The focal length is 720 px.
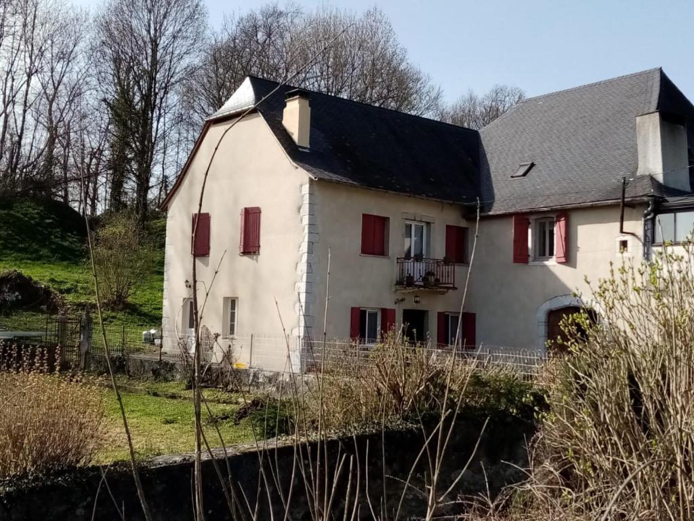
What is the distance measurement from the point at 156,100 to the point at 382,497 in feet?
109

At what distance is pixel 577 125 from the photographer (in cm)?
2042

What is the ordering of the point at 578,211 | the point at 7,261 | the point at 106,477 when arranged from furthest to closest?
the point at 7,261
the point at 578,211
the point at 106,477

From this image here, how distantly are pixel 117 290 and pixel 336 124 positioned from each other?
31.7 feet

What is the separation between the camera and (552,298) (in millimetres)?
17719

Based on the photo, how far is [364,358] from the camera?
9.52m

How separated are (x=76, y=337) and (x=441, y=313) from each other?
9118 mm

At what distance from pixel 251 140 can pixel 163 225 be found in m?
16.6

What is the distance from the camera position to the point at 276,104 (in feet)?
61.8

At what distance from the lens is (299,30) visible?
35250 millimetres

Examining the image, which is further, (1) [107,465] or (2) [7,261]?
(2) [7,261]

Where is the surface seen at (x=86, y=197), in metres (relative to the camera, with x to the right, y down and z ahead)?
(-0.70, -0.17, 1.95)

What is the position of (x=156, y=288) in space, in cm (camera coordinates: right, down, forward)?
(-715, 105, 2703)

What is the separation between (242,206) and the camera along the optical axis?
18.5 metres

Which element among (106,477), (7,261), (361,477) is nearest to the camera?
(106,477)

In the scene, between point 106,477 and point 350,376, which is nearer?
point 106,477

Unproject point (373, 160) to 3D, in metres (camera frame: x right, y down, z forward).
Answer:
(0.70, -2.62, 18.89)

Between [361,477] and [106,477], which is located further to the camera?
[361,477]

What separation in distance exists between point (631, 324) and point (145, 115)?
31022mm

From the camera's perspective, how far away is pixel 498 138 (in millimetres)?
22594

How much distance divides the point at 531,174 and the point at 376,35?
1970cm

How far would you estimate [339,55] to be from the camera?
3534 centimetres

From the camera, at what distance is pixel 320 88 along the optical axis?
3559cm
